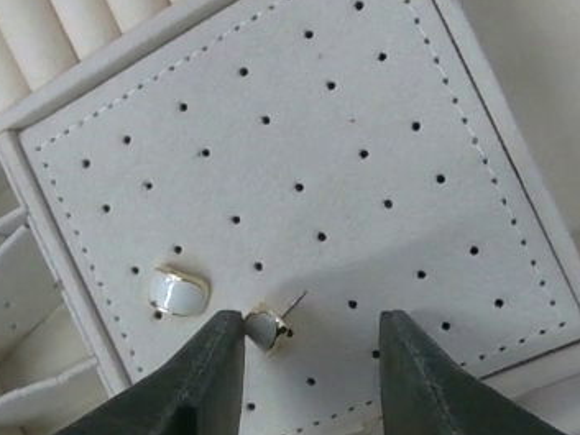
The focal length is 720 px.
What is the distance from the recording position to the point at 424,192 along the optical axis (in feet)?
0.483

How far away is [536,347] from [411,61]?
0.208 ft

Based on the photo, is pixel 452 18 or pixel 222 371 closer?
pixel 222 371

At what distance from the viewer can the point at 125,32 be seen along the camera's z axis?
0.172 m

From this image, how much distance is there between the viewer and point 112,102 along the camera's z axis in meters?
0.168

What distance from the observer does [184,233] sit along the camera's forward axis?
16.5 centimetres

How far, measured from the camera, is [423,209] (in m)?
0.148

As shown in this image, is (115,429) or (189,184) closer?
(115,429)

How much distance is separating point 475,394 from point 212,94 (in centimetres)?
9.3

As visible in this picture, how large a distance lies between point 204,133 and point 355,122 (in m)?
0.035

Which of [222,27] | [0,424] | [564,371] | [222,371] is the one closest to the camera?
[222,371]

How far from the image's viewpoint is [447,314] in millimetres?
147

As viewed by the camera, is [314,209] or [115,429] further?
[314,209]

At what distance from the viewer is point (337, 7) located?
0.151m

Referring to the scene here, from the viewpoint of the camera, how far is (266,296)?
0.160 meters

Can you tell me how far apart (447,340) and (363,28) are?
0.067 meters

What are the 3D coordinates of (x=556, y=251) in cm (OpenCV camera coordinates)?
(5.3, 0.7, 13.9)

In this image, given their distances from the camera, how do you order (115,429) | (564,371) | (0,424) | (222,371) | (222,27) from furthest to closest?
(0,424)
(222,27)
(564,371)
(222,371)
(115,429)

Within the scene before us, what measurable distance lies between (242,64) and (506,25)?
65mm

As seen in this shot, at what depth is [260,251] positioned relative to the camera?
0.159m

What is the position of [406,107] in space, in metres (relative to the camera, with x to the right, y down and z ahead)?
(0.024, -0.023, 0.148)

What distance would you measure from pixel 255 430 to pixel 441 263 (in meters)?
0.057

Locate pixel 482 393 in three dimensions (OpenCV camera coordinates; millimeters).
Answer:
(27, 24, 97)
